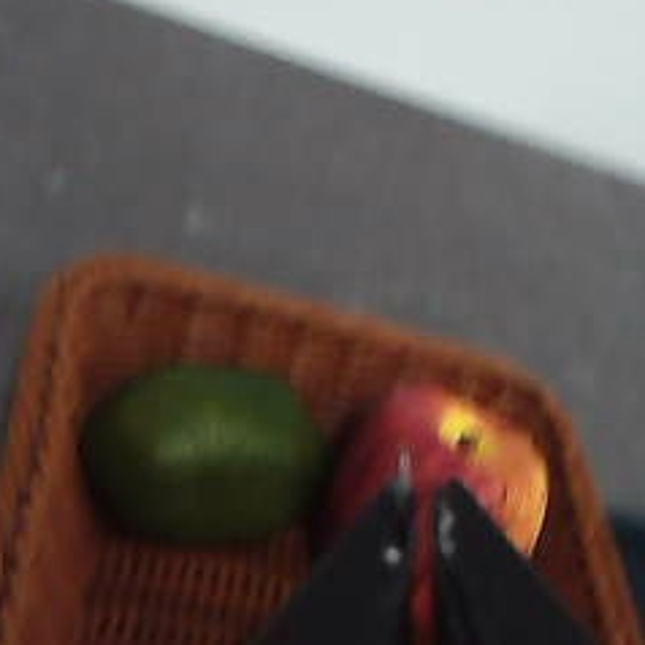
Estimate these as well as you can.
<question>I need the width of the green fruit. Measure in cm. Format: JSON</question>
<answer>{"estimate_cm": 5.3}</answer>
<question>Give me a length estimate for the green fruit. Measure in cm. Format: JSON</question>
<answer>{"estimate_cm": 7.6}</answer>
<question>Tell me the distance from the viewpoint to the green fruit. Measure in cm. Format: JSON</question>
<answer>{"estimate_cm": 37.1}</answer>
<question>how far away is the basket from the camera in this shot
Measure in cm. Format: JSON</question>
<answer>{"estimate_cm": 36.6}</answer>
